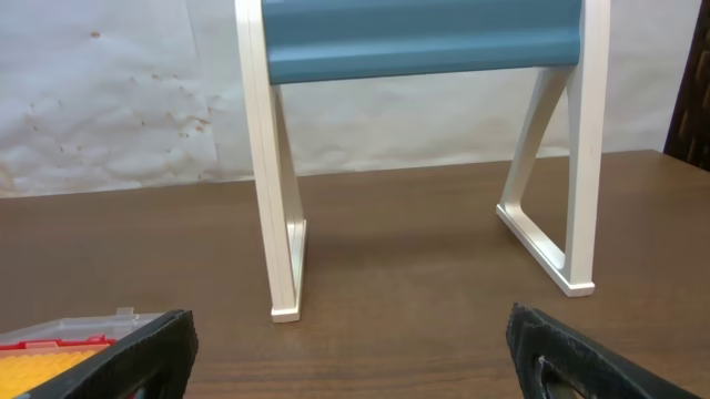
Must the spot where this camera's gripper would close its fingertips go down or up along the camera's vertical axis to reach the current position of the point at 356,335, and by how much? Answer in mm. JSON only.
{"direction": "down", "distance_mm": 90}

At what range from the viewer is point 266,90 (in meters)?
0.30

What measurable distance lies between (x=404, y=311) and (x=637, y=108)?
0.61 m

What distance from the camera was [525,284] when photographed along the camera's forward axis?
374 millimetres

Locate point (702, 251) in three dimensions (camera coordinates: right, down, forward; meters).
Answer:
(0.391, 0.055, 0.404)

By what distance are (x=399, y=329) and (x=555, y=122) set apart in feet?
1.68

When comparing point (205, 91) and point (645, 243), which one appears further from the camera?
point (205, 91)

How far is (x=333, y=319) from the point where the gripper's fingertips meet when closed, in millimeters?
262

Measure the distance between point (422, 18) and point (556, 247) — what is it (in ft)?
0.92

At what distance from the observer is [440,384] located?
0.28 meters

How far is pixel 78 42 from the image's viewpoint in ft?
1.77

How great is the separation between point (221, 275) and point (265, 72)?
0.24 metres

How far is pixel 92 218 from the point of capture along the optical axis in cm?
55.0

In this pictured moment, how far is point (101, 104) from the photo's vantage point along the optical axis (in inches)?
22.79

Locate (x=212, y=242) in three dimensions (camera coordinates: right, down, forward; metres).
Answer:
(-0.184, 0.053, 0.476)

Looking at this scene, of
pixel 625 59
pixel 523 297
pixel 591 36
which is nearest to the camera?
pixel 591 36

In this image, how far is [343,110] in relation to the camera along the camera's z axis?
0.61 m

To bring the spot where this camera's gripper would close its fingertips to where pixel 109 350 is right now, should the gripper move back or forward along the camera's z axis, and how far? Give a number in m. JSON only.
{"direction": "back", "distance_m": 0.028}

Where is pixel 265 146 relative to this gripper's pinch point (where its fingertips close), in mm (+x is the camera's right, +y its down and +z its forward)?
(-74, -77, 208)

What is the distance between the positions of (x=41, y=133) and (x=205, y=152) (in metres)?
0.26

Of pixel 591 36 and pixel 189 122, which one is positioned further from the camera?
pixel 189 122

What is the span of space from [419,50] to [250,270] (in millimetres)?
294

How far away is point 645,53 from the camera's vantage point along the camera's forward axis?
608mm

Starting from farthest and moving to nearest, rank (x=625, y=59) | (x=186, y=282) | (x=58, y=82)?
(x=625, y=59) → (x=58, y=82) → (x=186, y=282)

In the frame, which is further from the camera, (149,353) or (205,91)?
(205,91)

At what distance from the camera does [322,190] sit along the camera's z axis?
23.47 inches

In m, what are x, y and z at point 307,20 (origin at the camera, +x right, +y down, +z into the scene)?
(-0.036, -0.146, 0.291)
